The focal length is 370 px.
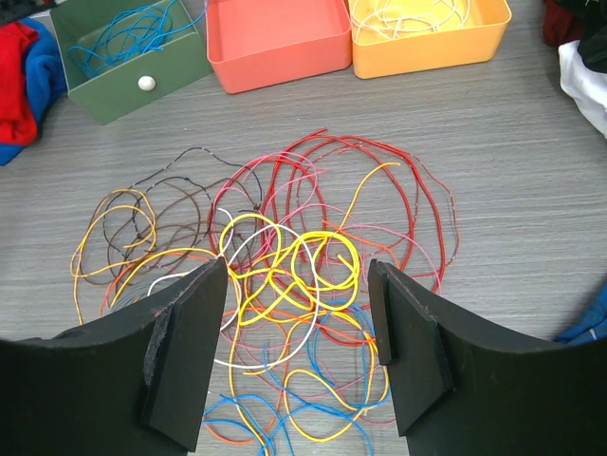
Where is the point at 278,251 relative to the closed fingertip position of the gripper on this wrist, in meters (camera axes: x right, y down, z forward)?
(-0.026, 0.007, 0.251)

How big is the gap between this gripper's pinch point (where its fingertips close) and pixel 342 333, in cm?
24.4

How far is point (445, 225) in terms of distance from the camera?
400 millimetres

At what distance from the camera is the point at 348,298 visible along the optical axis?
1.260 feet

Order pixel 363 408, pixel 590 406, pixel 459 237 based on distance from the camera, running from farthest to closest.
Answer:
pixel 459 237 > pixel 363 408 > pixel 590 406

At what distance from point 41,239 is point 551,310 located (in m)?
0.59

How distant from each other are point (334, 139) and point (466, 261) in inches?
8.16

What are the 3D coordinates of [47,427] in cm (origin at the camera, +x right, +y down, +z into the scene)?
(-3.7, 2.9, 5.3)

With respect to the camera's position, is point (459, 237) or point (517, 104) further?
point (517, 104)

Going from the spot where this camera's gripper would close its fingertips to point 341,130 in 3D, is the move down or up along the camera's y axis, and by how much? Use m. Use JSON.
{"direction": "up", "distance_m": 0.139}

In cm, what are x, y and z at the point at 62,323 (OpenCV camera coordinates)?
(-27.9, 11.0, 42.2)

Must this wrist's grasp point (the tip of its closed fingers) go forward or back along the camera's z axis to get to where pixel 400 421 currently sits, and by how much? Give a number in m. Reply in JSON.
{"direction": "back", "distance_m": 0.037}

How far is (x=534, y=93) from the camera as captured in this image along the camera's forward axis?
1.457ft

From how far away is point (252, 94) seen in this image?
1.656ft

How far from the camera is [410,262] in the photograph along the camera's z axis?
1.282ft

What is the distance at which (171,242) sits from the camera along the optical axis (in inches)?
17.28

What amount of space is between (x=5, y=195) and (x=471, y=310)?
23.80 inches

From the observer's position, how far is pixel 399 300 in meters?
0.11

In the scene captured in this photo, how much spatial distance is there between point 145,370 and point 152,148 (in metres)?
0.47

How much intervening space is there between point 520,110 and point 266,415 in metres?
0.44

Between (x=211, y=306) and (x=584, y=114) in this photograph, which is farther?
(x=584, y=114)

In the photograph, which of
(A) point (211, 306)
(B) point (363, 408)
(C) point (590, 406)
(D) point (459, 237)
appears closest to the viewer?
(C) point (590, 406)

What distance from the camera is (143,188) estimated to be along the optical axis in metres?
0.47

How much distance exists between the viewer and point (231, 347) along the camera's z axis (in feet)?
1.26

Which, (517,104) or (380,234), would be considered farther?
(517,104)

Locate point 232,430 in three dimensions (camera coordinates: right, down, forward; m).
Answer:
(-0.070, 0.196, 0.356)

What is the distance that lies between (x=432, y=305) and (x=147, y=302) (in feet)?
0.25
